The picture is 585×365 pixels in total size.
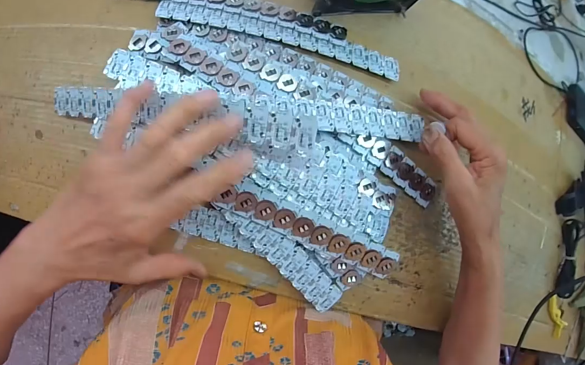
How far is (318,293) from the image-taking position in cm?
31.1

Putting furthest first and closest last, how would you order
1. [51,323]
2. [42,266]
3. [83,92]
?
[51,323] → [83,92] → [42,266]

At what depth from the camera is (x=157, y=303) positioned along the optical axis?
0.865 feet

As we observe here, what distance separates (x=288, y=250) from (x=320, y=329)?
82 millimetres

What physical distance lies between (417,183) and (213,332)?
0.247m

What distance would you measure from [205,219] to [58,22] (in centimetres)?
28.1

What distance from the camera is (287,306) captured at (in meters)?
0.312

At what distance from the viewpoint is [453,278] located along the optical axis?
1.178 feet

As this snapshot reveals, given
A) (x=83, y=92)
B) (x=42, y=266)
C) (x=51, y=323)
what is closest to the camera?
(x=42, y=266)

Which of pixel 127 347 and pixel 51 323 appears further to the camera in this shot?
pixel 51 323

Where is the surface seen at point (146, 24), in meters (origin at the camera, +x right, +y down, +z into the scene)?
(-0.135, -0.167, 0.287)

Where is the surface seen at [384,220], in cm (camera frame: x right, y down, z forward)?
(9.4, 3.6, 32.9)

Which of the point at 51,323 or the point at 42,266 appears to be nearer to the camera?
the point at 42,266

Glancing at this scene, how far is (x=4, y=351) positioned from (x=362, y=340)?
0.362m

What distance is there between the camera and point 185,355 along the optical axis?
0.707 feet

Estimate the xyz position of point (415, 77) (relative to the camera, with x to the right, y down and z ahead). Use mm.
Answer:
(139, -117, 338)

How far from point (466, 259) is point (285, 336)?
0.193 m

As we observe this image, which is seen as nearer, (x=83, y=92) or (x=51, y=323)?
(x=83, y=92)

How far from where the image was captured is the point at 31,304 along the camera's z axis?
193 millimetres

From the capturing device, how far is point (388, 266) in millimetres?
300

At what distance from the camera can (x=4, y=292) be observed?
182 millimetres

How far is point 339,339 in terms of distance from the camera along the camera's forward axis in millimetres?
283

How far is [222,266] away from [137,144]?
15.5 centimetres
